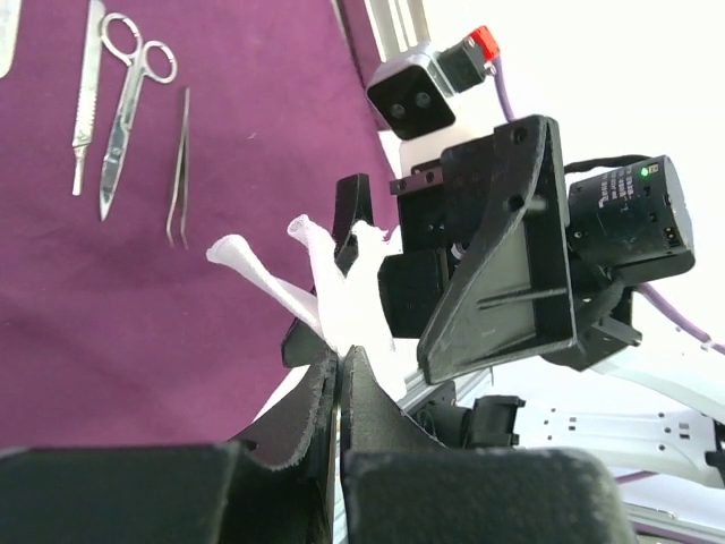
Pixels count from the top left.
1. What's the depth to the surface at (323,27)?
0.459 metres.
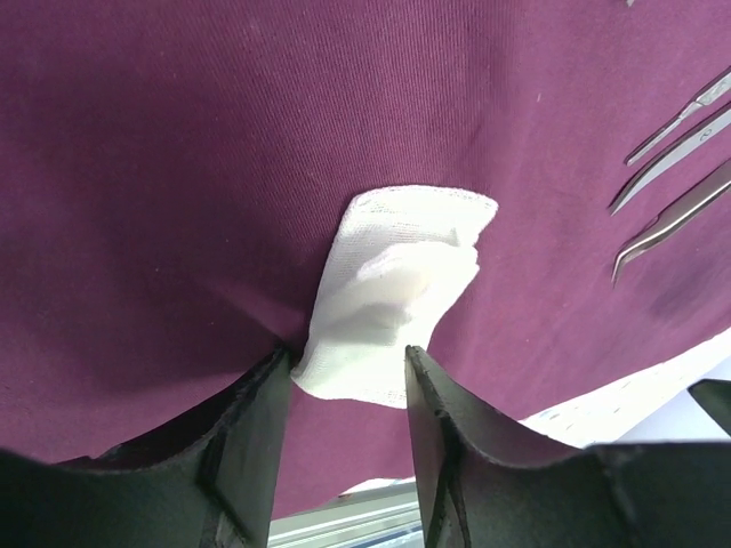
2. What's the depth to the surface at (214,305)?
0.118 metres.
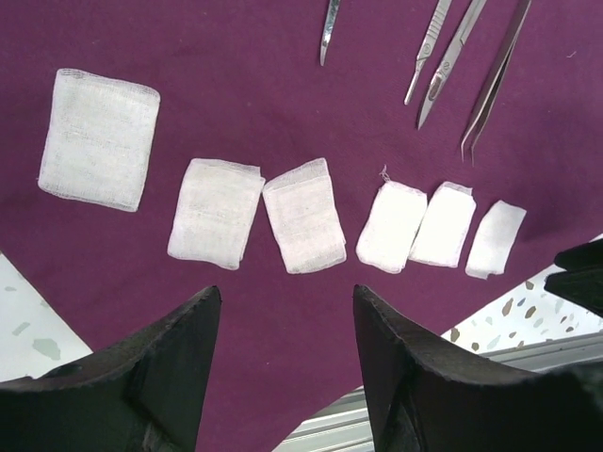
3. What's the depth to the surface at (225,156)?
0.223 metres.
